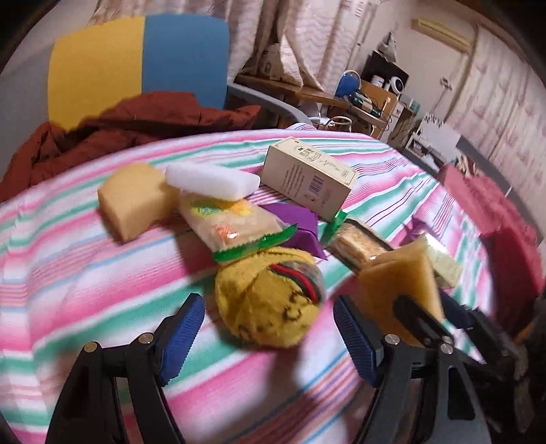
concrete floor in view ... no
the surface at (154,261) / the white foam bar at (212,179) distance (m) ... 0.074
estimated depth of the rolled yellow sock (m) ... 0.096
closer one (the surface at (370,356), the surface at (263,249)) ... surface at (370,356)
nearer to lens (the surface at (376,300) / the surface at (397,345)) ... surface at (397,345)
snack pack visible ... yes
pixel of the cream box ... (307,178)
